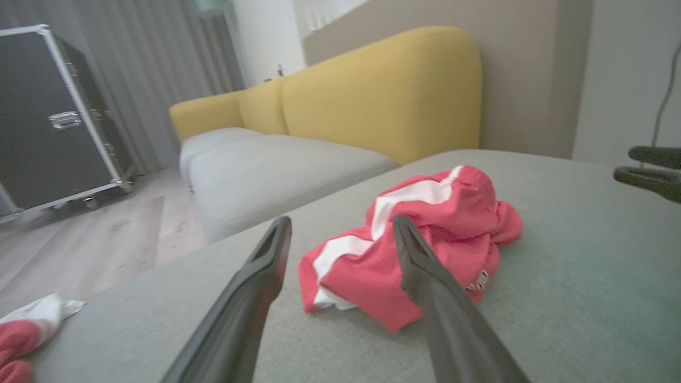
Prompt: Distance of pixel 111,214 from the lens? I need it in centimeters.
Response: About 182.2 cm.

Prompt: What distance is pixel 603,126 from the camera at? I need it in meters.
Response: Around 0.824 m.

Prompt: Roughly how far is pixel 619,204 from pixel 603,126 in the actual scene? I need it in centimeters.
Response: That's roughly 77.2 cm.

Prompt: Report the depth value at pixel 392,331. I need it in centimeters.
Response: It's about 18.9 cm away.

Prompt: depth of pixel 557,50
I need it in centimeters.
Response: Close to 67.0 cm.

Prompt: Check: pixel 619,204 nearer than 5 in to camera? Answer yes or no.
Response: No.

